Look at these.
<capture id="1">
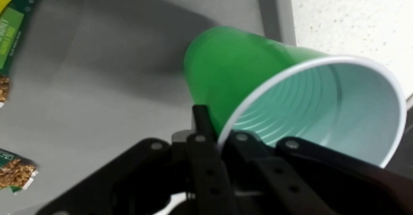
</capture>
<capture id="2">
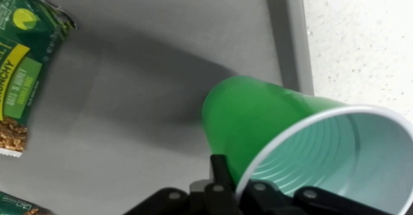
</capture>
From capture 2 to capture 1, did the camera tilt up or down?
Down
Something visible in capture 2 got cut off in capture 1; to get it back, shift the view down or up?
Up
